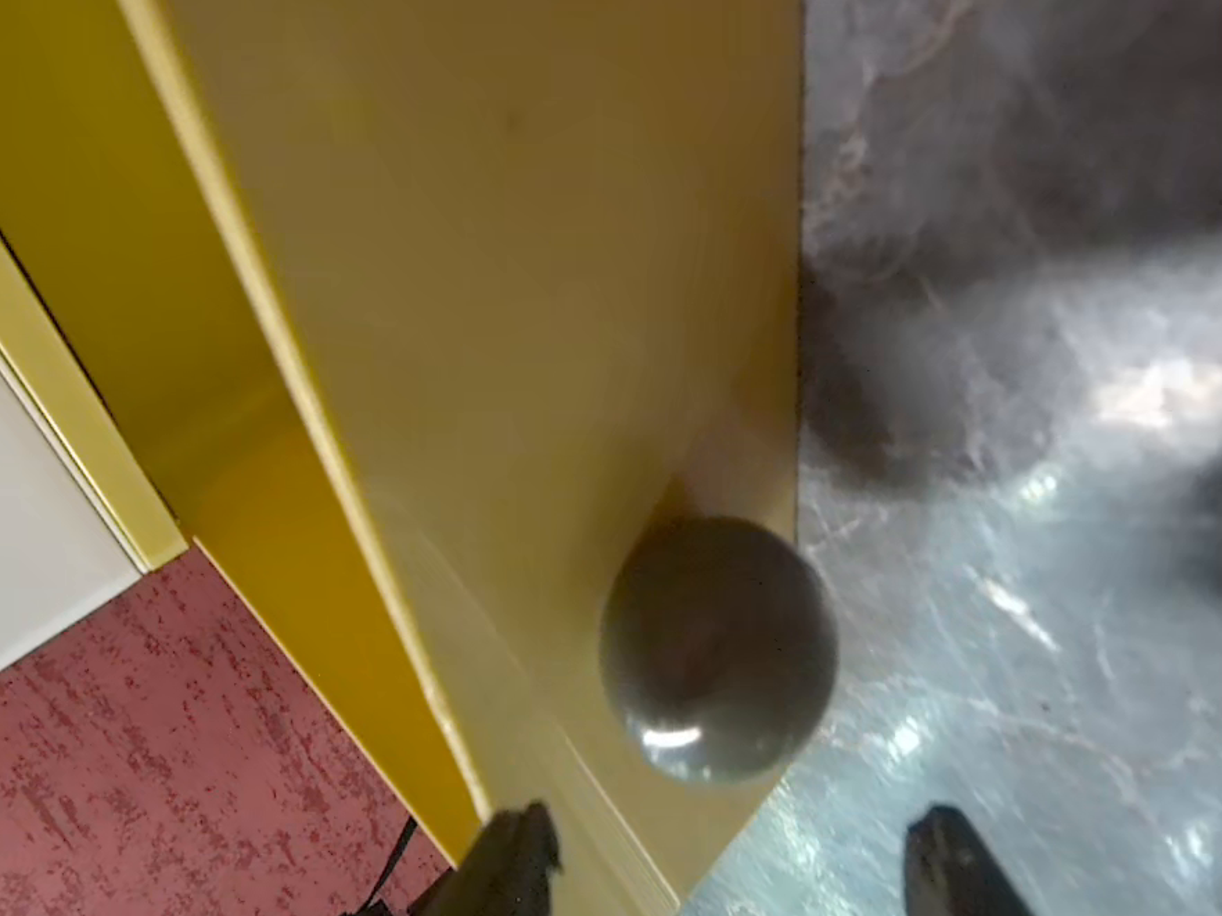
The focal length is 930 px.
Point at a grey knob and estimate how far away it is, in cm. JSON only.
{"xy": [715, 622], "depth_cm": 10.2}
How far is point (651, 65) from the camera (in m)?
0.081
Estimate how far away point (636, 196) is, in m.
0.087
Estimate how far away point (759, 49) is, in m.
0.091
